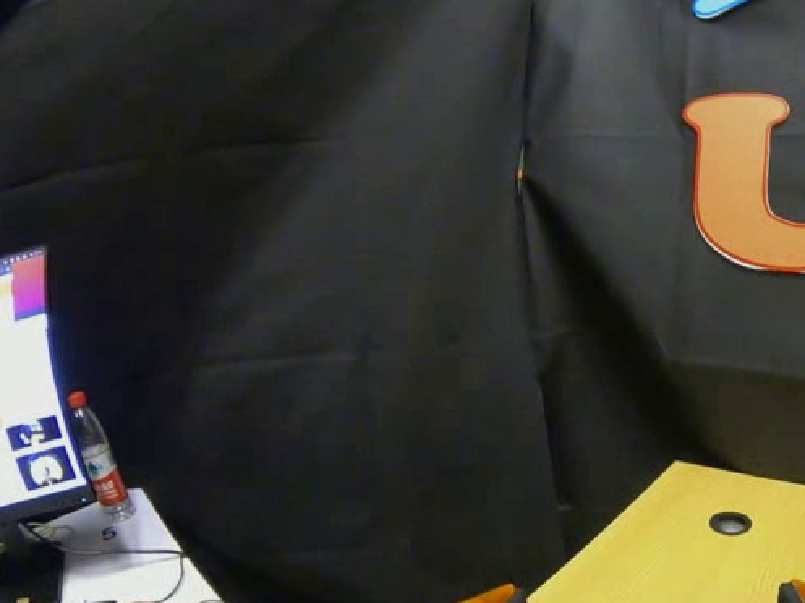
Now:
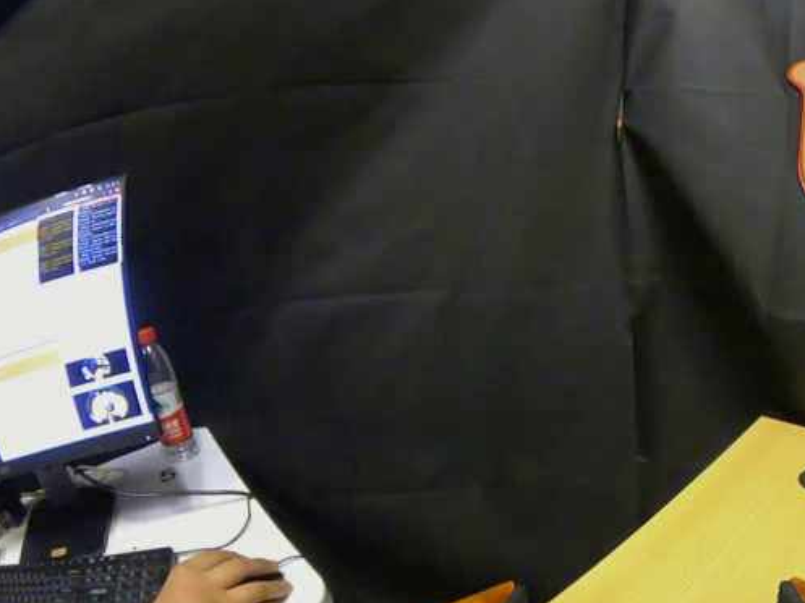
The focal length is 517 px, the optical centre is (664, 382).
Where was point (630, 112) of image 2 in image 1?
[530, 162]
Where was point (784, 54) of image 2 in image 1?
[680, 92]
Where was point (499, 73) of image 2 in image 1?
[400, 129]
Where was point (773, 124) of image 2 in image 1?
[669, 166]
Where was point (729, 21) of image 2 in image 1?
[627, 65]
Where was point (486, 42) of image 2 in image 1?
[388, 97]
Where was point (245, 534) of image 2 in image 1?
[179, 589]
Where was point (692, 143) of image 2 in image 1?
[589, 191]
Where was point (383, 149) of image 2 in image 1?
[289, 210]
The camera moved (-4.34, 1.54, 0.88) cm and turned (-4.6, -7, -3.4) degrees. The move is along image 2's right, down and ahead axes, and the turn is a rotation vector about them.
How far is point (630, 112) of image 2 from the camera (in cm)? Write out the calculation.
Match in image 1: (530, 162)
Lens distortion: too large to triangulate
Depth by eye: about 68.0 cm
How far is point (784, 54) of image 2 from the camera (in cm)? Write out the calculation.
Match in image 1: (680, 92)
Lens distortion: too large to triangulate
Depth by eye: about 57.7 cm
